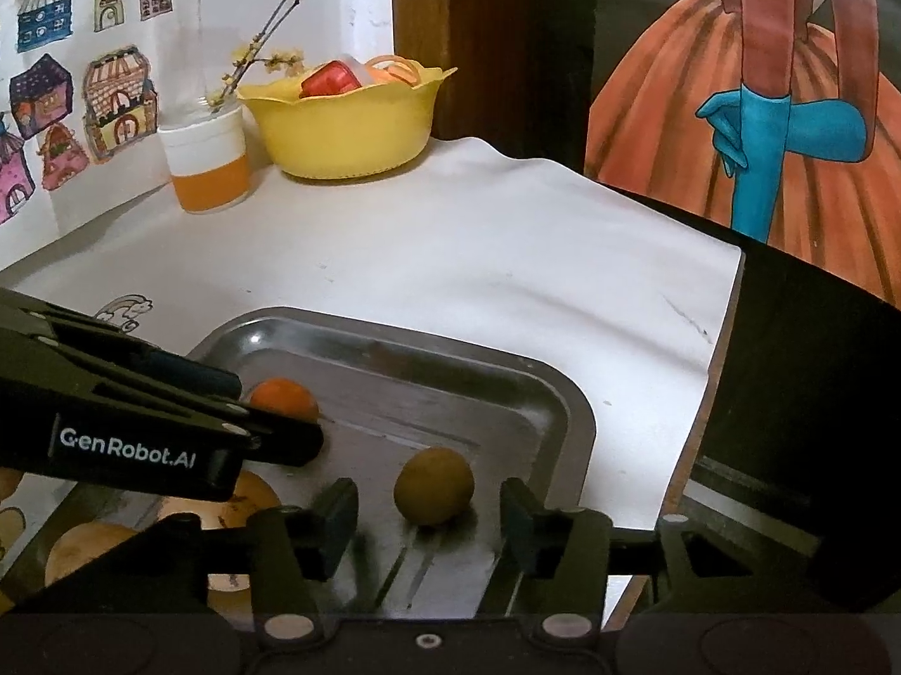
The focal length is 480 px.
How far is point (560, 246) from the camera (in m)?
0.330
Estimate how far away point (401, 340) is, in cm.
22.5
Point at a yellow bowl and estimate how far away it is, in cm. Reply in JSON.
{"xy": [365, 132], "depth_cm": 37.0}
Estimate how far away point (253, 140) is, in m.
0.453
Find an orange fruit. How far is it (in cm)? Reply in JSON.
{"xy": [281, 395], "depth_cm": 19.1}
